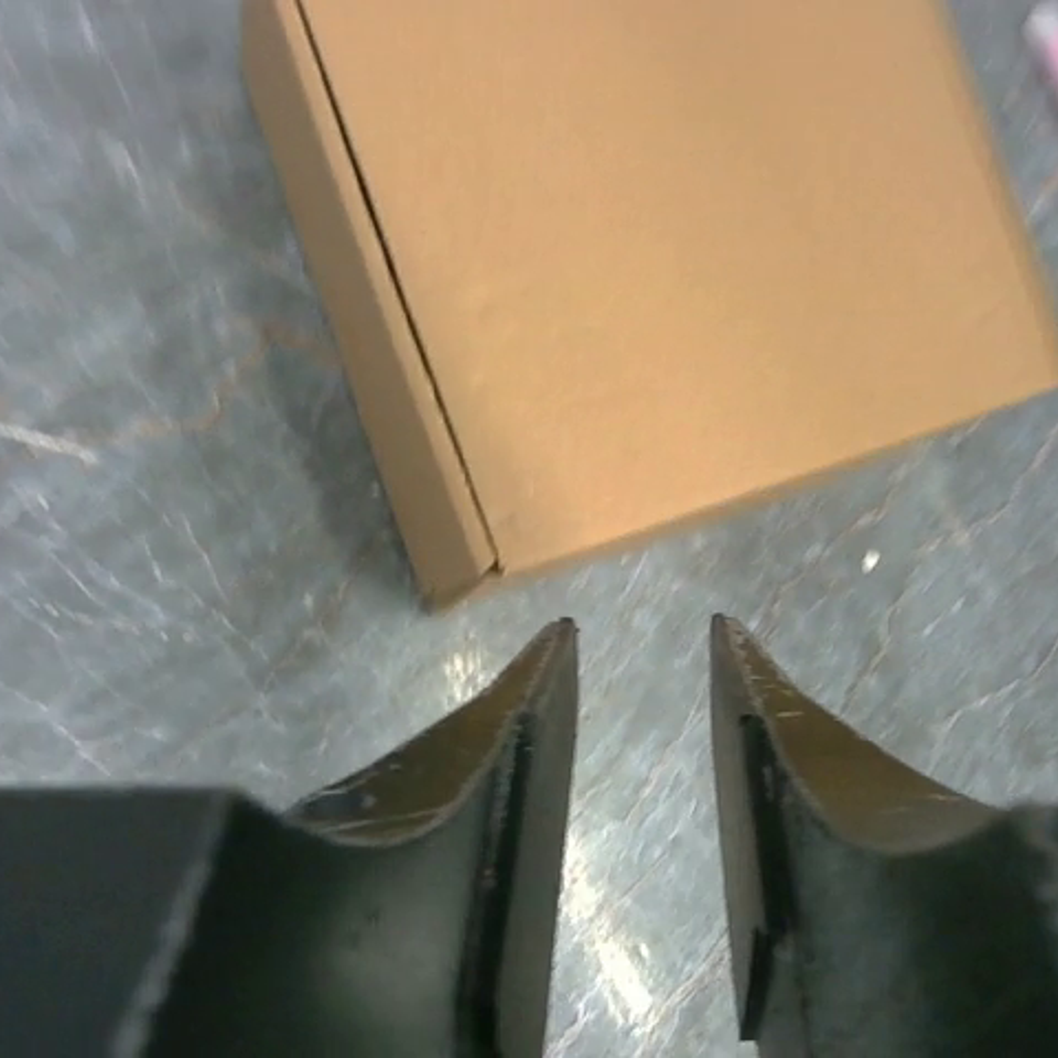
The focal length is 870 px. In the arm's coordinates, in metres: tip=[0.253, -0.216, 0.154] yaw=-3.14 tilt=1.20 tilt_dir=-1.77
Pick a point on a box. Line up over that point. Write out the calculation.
Box: at (655, 258)
Going straight down, the gripper lands at: (445, 700)
Error right in the image: about 0.037 m
Error up in the image: about 0.124 m
Image right, in the arm's axes = (cos(yaw), sin(yaw)) = (cos(-3.14), sin(-3.14)) = (-1.000, -0.002)
Image up, in the arm's axes = (-sin(yaw), cos(yaw)) = (0.002, -1.000)
Move = error right * image right + error up * image up = 0.037 * (-1.000, -0.002) + 0.124 * (0.002, -1.000) = (-0.037, -0.124) m
Goal = tip + move = (0.253, -0.216) + (-0.037, -0.124) = (0.216, -0.340) m
Distance to move = sqrt((-0.037)^2 + (-0.124)^2) = 0.129 m
Already lined up (within 0.02 m)? 0.129 >= 0.02, so no
